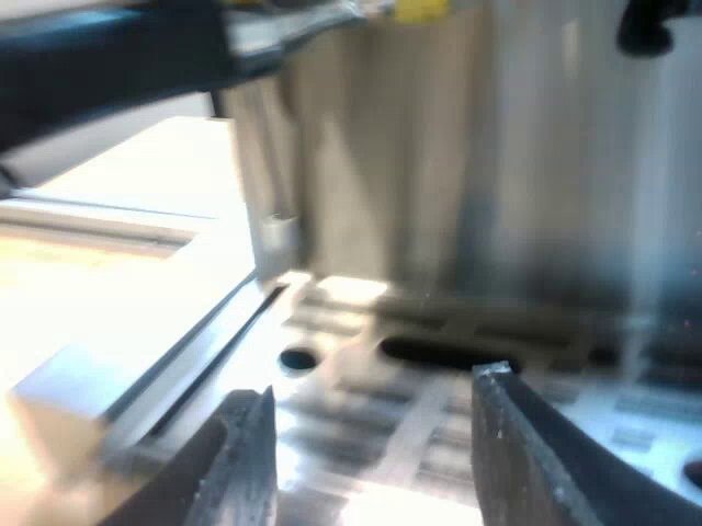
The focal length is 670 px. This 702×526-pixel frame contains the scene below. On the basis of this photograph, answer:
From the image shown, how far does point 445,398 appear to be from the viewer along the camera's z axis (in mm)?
238

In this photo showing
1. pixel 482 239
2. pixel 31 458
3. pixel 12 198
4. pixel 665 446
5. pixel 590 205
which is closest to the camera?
pixel 665 446

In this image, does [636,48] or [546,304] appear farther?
[546,304]

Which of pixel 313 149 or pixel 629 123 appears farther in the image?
pixel 313 149

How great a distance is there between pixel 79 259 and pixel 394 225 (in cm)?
29.9

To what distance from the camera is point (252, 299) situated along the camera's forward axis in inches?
12.28

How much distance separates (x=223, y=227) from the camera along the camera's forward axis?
0.388 meters

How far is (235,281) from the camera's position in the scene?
13.19 inches

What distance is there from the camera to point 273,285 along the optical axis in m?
0.318

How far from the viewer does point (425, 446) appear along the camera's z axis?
22.0 centimetres

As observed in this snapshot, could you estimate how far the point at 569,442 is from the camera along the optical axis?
0.310 feet

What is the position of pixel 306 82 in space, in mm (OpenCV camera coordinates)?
(-21, -74, 257)

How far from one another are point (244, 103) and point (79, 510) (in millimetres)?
187

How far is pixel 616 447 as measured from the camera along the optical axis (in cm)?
21.1

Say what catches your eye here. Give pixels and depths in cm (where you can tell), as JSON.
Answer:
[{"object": "coffee machine", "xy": [494, 164], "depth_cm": 25.0}, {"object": "dark bar", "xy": [109, 55]}]

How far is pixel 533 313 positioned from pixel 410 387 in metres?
0.065

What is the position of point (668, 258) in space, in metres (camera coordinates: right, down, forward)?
(0.112, -0.006, 0.245)

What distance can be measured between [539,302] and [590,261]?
2.9cm
